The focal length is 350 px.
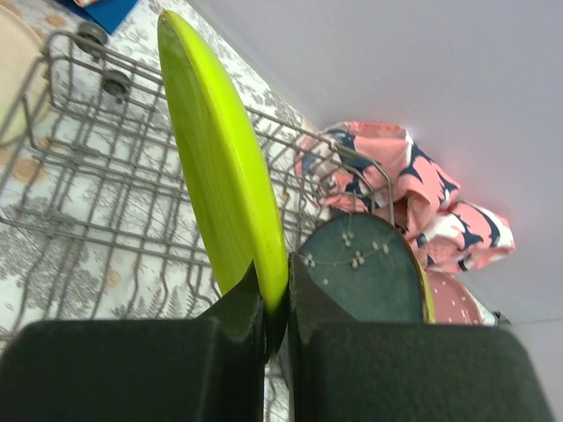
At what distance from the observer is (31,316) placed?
0.32 m

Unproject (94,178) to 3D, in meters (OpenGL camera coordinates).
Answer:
(-0.209, 0.040, -0.382)

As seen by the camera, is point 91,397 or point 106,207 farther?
point 106,207

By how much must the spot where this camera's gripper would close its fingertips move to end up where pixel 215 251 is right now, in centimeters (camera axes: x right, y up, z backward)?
(-3.9, -0.3, -6.3)

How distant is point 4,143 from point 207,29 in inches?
13.35

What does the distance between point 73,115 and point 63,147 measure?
0.04 meters

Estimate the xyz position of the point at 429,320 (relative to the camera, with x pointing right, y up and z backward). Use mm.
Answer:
(120, -86, -278)

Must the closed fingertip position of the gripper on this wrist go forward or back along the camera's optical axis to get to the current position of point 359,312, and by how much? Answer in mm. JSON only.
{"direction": "forward", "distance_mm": 195}

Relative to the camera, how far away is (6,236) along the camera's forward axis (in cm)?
32.8

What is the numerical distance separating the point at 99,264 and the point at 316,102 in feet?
1.33

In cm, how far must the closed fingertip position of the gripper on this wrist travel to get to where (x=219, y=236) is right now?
6.6

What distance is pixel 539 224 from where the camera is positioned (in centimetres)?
51.3

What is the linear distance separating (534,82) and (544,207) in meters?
0.19

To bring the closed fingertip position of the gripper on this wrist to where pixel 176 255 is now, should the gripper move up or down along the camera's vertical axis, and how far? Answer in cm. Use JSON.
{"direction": "down", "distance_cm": 2.8}

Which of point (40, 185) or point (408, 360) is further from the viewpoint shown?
point (40, 185)

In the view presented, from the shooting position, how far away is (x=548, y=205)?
1.600ft

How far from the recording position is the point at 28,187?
1.139ft

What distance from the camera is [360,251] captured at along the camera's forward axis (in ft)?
1.19

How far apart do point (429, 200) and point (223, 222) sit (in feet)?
1.10

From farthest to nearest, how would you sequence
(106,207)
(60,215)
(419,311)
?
1. (106,207)
2. (60,215)
3. (419,311)

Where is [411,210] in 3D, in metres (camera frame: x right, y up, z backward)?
(0.176, 0.006, -0.469)

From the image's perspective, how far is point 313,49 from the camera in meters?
0.51

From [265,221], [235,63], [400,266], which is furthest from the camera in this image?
[235,63]

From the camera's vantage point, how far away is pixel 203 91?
9.8cm

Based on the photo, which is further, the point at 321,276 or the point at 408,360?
the point at 321,276

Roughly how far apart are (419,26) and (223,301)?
0.46m

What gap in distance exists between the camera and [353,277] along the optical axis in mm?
366
